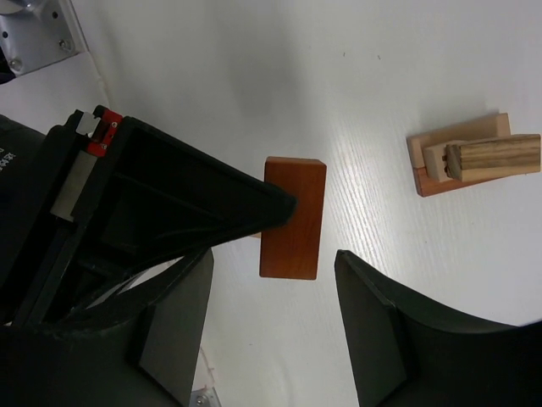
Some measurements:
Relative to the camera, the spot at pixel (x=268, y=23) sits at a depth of 321 mm.
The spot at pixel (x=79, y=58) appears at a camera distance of 343 mm.
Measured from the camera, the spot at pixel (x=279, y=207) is 156 mm away.
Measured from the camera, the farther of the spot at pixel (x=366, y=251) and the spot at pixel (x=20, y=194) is the spot at pixel (x=366, y=251).
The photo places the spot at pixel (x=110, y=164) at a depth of 134 mm.
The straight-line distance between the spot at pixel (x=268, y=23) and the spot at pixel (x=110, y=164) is 255 mm.
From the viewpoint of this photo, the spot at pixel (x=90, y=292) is 139 mm away.
